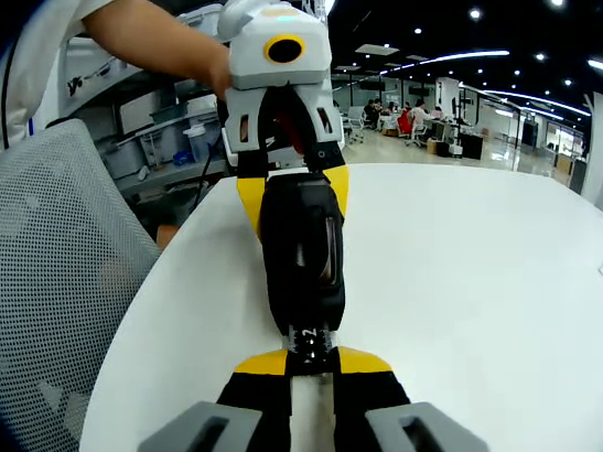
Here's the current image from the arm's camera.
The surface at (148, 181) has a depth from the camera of 0.947 m.
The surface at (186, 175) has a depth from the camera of 0.967 m.
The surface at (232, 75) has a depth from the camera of 0.139 m.
